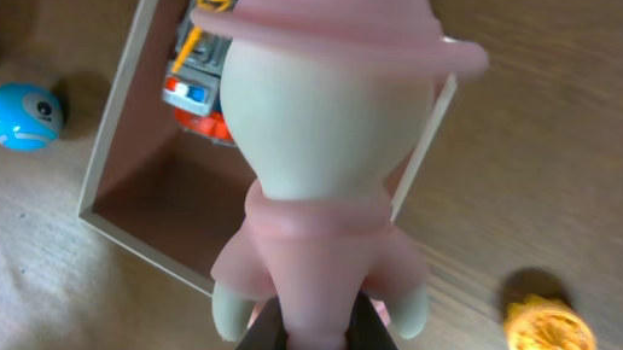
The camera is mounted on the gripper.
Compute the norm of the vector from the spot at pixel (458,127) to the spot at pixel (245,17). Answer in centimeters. 24.3 cm
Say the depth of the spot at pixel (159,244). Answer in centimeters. 27.4 cm
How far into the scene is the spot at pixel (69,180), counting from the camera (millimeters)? 375 mm
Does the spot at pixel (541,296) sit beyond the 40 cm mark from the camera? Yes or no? no
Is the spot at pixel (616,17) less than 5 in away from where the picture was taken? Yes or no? no
